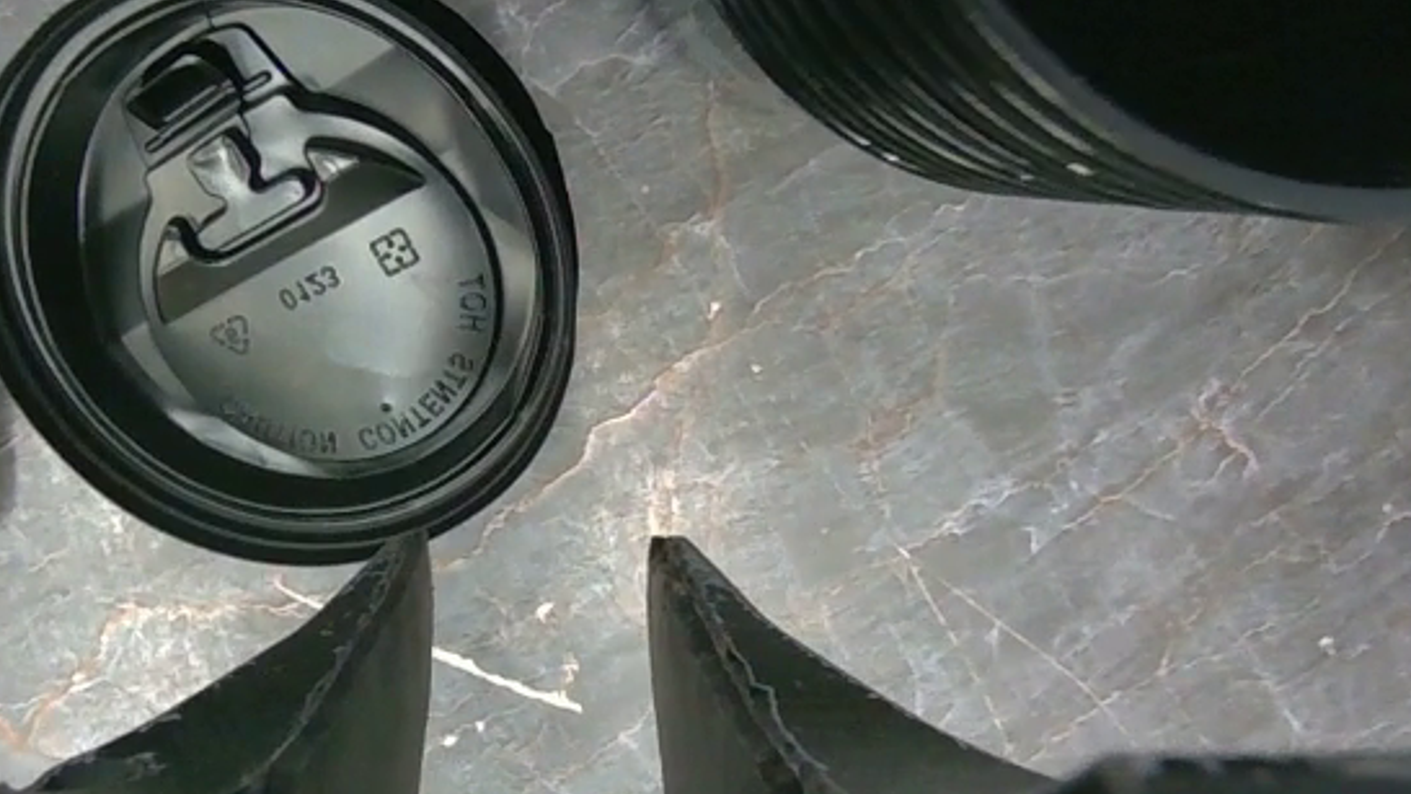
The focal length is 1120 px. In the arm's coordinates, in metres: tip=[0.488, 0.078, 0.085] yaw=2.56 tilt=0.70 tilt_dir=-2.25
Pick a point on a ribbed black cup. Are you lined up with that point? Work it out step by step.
Ribbed black cup: at (1290, 14)
Where the gripper would land if it went straight down: (523, 497)
Offset right in the picture ≈ 0.079 m
Offset up in the picture ≈ 0.066 m
Picture right, in the arm's axes = (cos(yaw), sin(yaw)) = (cos(2.56), sin(2.56)) = (-0.836, 0.549)
Picture up, in the arm's axes = (-sin(yaw), cos(yaw)) = (-0.549, -0.836)
Move = offset right × picture right + offset up × picture up = 0.079 × (-0.836, 0.549) + 0.066 × (-0.549, -0.836) = (-0.102, -0.012) m
Target = tip + move = (0.488, 0.078) + (-0.102, -0.012) = (0.386, 0.066) m
Distance to move = √((-0.102)² + (-0.012)²) = 0.103 m
Lined up (within 0.02 m)? 0.103 ≥ 0.02, so no
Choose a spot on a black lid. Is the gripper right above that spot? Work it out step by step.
Black lid: at (270, 246)
Where the gripper would land if it went straight down: (523, 497)
Offset right in the picture ≈ -0.039 m
Offset up in the picture ≈ 0.040 m
Picture right, in the arm's axes = (cos(yaw), sin(yaw)) = (cos(2.56), sin(2.56)) = (-0.836, 0.549)
Picture up, in the arm's axes = (-sin(yaw), cos(yaw)) = (-0.549, -0.836)
Move = offset right × picture right + offset up × picture up = -0.039 × (-0.836, 0.549) + 0.040 × (-0.549, -0.836) = (0.011, -0.055) m
Target = tip + move = (0.488, 0.078) + (0.011, -0.055) = (0.499, 0.023) m
Distance to move = √(0.011² + (-0.055)²) = 0.056 m
Lined up (within 0.02 m)? 0.056 ≥ 0.02, so no
